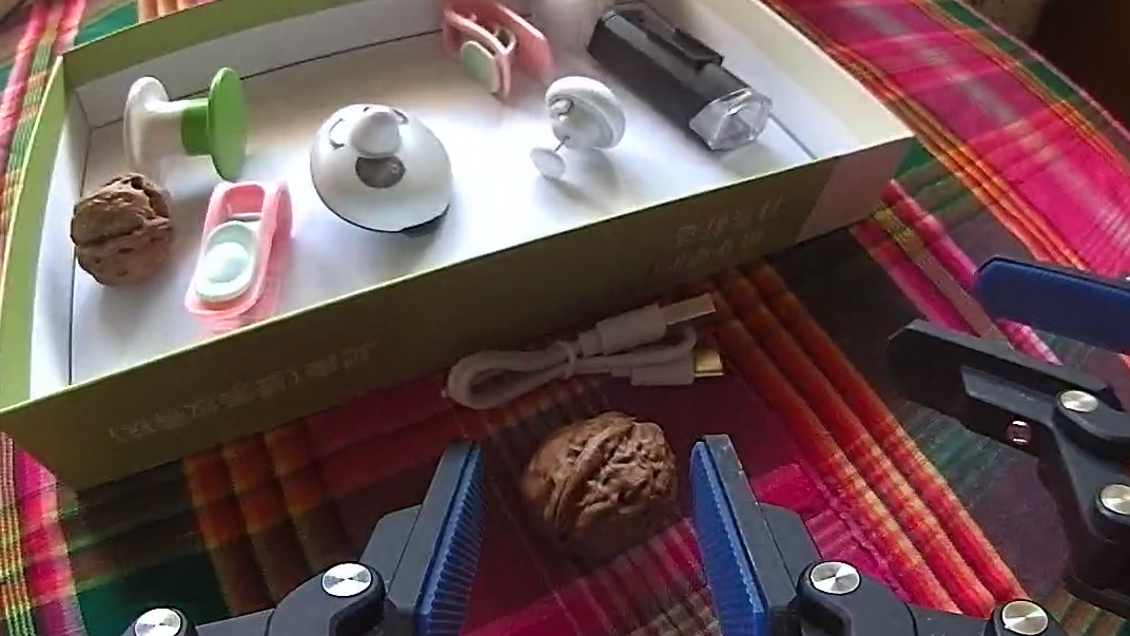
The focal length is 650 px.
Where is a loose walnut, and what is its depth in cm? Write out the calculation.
Position in the image: (598, 487)
Endpoints: (534, 519), (670, 448)
Size in pixels = sqrt((670 - 534)^2 + (519 - 448)^2) = 153 px
Actual size: about 2.8 cm
Depth = focal length * actual size / size in pixels = 650 * 2.8 / 153 = 11.9 cm
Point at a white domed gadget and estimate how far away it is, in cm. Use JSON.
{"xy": [380, 171], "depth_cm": 15.5}
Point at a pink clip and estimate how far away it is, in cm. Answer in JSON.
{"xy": [239, 264], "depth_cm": 12.7}
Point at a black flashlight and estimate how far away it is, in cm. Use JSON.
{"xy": [675, 79], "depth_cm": 20.0}
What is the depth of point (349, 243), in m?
0.163
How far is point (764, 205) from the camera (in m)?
0.156
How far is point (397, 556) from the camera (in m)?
0.083
